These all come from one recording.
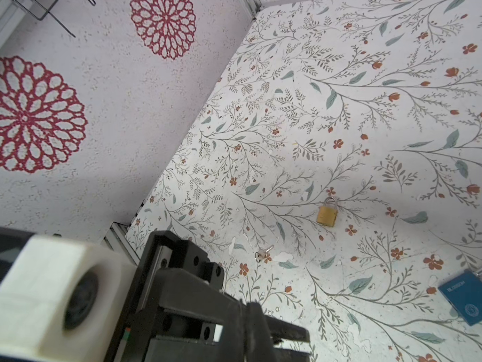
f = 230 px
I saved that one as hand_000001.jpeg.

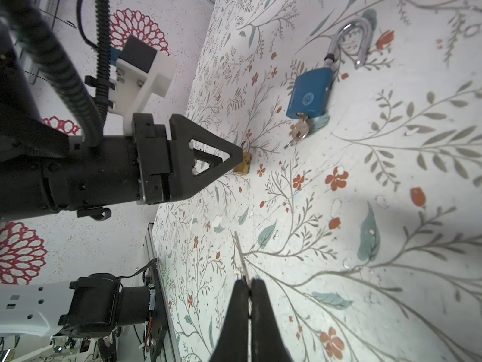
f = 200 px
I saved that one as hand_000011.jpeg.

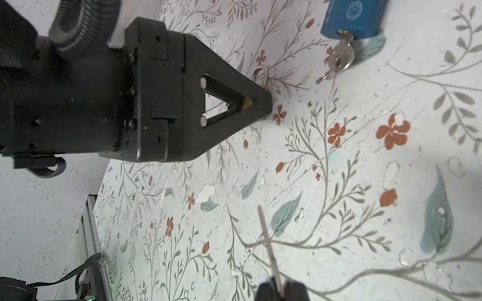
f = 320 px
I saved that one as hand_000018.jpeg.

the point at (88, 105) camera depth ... 16.6 centimeters
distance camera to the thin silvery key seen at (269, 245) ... 19.5 centimeters
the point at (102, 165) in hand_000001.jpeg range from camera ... 59.5 centimeters
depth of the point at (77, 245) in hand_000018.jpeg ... 70.5 centimeters
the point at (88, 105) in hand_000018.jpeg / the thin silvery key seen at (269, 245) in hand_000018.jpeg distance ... 12.0 centimeters
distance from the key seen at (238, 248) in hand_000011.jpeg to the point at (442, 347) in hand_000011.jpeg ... 17.0 centimeters
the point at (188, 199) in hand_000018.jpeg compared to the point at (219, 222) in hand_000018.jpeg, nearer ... the point at (219, 222) in hand_000018.jpeg
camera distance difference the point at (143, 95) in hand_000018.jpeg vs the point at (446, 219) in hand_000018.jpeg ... 4.9 centimeters
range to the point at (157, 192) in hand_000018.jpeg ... 39.7 centimeters
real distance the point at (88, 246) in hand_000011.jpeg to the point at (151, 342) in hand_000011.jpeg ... 41.4 centimeters
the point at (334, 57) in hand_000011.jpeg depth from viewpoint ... 15.8 centimeters
